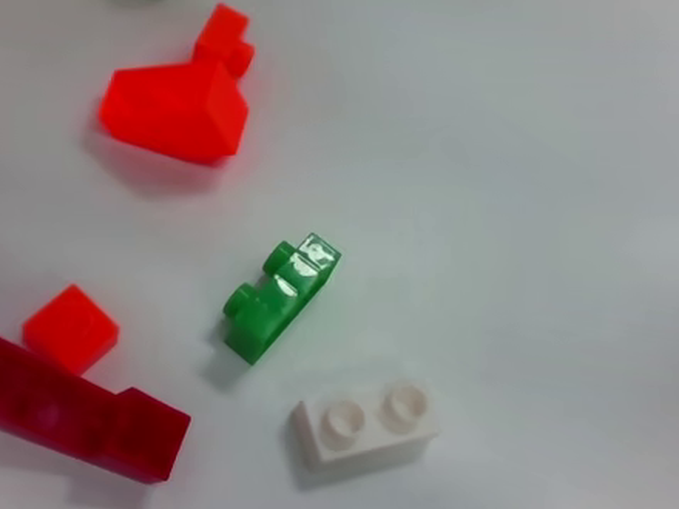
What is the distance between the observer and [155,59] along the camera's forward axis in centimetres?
25.7

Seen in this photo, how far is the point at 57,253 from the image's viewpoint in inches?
8.83

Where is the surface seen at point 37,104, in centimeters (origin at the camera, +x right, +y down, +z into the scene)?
(-7.8, -3.9, 24.1)

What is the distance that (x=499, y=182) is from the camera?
0.894 feet

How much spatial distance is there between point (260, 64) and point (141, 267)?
7.3cm

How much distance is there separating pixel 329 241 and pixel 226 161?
0.115 feet

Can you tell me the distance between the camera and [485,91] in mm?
286

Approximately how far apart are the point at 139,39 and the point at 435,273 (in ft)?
0.34

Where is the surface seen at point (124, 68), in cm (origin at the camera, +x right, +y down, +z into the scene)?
(-5.8, -5.0, 25.3)

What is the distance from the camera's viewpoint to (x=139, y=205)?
0.24 metres

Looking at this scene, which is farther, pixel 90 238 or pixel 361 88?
pixel 361 88

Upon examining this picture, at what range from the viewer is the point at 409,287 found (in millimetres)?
249

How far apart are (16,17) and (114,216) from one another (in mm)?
64

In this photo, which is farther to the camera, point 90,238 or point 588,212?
point 588,212

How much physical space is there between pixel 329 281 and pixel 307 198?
25 millimetres

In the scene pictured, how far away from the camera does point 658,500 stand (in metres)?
0.24

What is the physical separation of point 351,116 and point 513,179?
50 mm

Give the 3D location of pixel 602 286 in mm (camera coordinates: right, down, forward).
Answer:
(72, 9, 267)

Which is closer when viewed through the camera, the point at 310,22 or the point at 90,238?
the point at 90,238

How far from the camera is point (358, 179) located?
0.851 ft

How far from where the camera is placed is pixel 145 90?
0.24 metres
